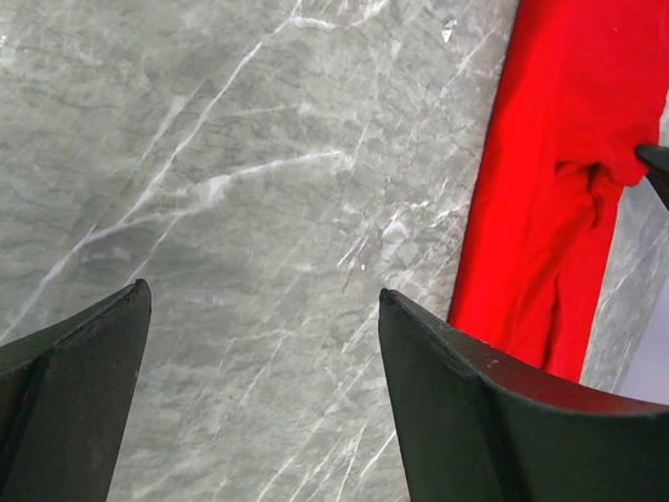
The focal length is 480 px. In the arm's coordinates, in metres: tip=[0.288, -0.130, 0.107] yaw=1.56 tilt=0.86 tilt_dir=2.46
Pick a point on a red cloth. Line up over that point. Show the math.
Red cloth: at (581, 97)
Going straight down, the gripper lands at: (151, 236)
Gap right in the image ≈ 0.363 m
Gap up in the image ≈ 0.076 m
Image right, in the arm's axes = (cos(yaw), sin(yaw)) = (cos(1.56), sin(1.56)) = (0.011, 1.000)
Image up, in the arm's axes = (-sin(yaw), cos(yaw)) = (-1.000, 0.011)
Move = gap right · image right + gap up · image up = 0.363 · (0.011, 1.000) + 0.076 · (-1.000, 0.011) = (-0.072, 0.364) m
Goal = tip + move = (0.288, -0.130) + (-0.072, 0.364) = (0.216, 0.234) m
Length of the move = √((-0.072)² + 0.364²) = 0.371 m
Lined up to begin with (within 0.02 m)? 0.371 ≥ 0.02, so no
